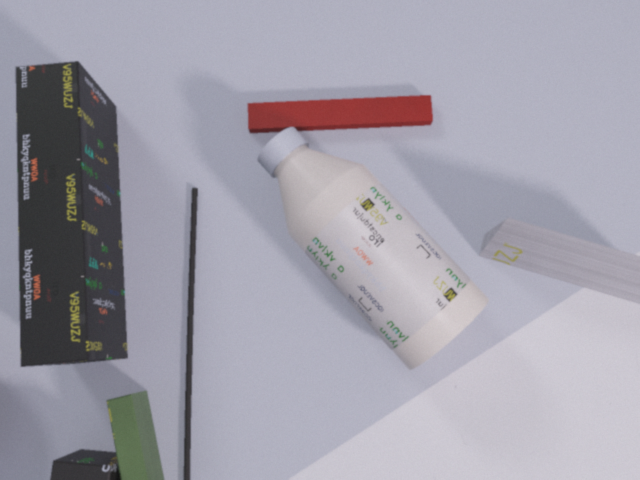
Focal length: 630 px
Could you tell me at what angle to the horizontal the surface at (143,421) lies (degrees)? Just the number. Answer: 90
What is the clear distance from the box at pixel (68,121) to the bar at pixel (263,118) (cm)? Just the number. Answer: 8.6
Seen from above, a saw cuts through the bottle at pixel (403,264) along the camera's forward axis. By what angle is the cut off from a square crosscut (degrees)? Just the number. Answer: 49
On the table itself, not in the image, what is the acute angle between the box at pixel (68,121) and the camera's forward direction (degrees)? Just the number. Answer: 5
